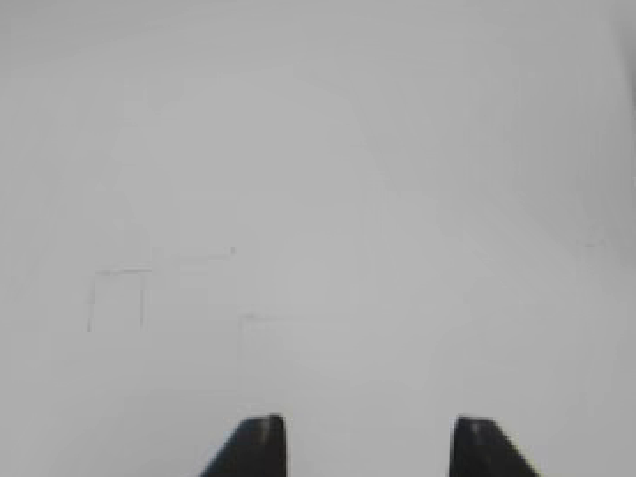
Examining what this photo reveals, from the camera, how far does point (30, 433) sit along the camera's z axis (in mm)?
310

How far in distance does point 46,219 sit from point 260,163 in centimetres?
9.7

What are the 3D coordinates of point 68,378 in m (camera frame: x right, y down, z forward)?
(-0.092, 0.052, 0.325)

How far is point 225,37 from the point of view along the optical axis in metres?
0.476

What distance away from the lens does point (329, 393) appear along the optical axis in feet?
1.036

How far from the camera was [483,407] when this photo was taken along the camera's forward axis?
309 mm

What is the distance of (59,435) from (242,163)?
152mm

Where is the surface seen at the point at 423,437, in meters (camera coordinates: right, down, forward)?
(0.037, 0.070, 0.302)

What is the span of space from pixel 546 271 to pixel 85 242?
0.194m

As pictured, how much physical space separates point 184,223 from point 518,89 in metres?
0.182

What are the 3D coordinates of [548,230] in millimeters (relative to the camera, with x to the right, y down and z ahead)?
(99, -3, 367)

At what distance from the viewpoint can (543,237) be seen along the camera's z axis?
36.4 cm

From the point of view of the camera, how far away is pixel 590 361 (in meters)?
0.320

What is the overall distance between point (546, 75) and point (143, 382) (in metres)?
0.257

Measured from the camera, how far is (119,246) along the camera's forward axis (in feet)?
1.217

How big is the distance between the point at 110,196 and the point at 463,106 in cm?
17.5

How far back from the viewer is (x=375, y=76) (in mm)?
447

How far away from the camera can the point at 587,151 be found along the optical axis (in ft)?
1.315
